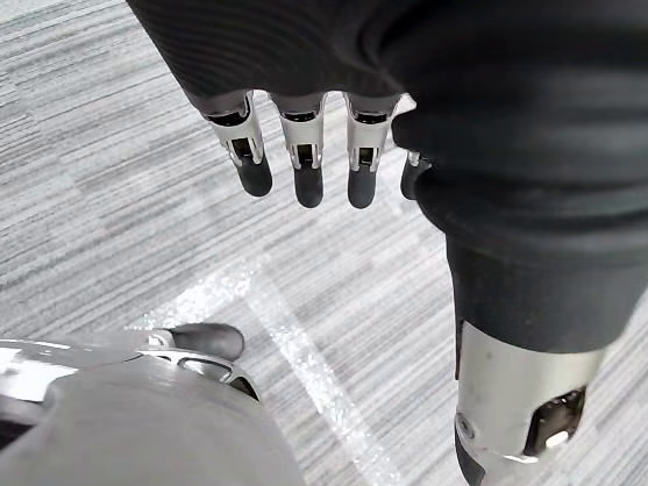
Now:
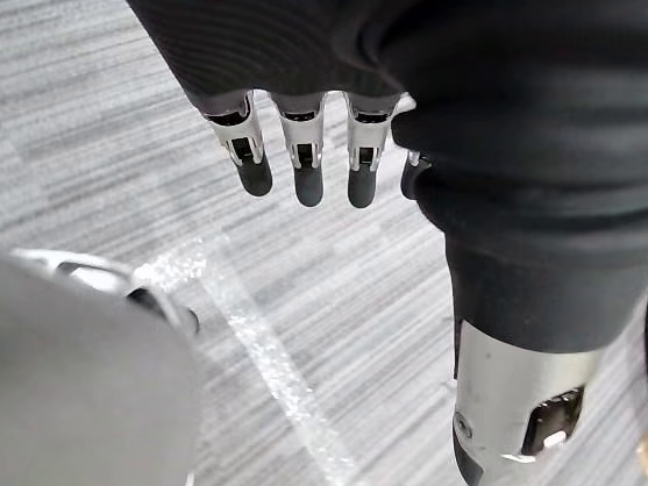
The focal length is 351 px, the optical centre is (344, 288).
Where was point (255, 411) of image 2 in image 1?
[301, 426]
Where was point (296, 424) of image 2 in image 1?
[342, 439]
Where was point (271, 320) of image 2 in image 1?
[313, 335]
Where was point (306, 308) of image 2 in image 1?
[348, 322]
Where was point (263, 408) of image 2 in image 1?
[309, 423]
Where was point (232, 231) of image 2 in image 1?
[272, 250]
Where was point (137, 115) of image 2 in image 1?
[181, 143]
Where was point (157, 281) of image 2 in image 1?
[206, 302]
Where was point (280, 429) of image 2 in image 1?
[327, 444]
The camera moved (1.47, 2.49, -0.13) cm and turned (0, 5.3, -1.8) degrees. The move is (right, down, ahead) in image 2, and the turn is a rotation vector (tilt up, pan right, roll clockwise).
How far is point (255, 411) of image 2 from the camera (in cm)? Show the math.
In image 1: (301, 426)
Lens distortion: small
With the camera's turn undone = (301, 426) rotated by (0, -5.3, 1.8) degrees = (263, 426)
Shift in y = 426 - 411 = 15 px
Pixels from centre = 426 - 288 = 138 px
Depth = (focal length · move down - pixels from centre · move ahead) / shift = (351 · 2.49 - 138 · (-0.13)) / 15 = (873.99 - (-17.94)) / 15 = 891.93 / 15 = 59.5 cm
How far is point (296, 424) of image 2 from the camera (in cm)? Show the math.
In image 1: (342, 439)
Lens distortion: small
With the camera's turn undone = (342, 439) rotated by (0, -5.3, 1.8) degrees = (305, 439)
Shift in y = 439 - 424 = 15 px
Pixels from centre = 439 - 288 = 151 px
Depth = (focal length · move down - pixels from centre · move ahead) / shift = (351 · 2.49 - 151 · (-0.13)) / 15 = (873.99 - (-19.63)) / 15 = 893.62 / 15 = 59.6 cm
